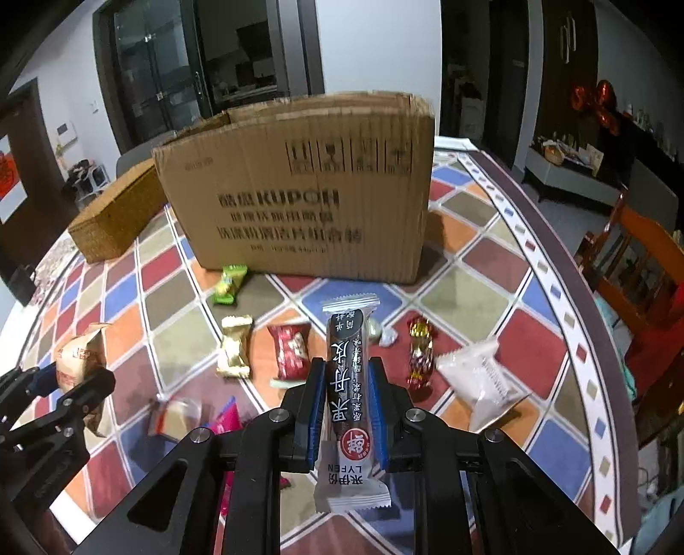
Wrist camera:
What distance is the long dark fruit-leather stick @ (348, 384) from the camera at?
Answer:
around 10.4 cm
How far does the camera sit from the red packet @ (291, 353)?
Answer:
around 18.1 cm
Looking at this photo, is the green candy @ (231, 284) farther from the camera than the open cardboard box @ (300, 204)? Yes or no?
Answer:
yes
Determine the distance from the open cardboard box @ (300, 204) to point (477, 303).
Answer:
around 17.3 cm
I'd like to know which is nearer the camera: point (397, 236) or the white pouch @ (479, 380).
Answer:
the white pouch @ (479, 380)
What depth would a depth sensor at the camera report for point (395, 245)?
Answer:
around 20.1 cm
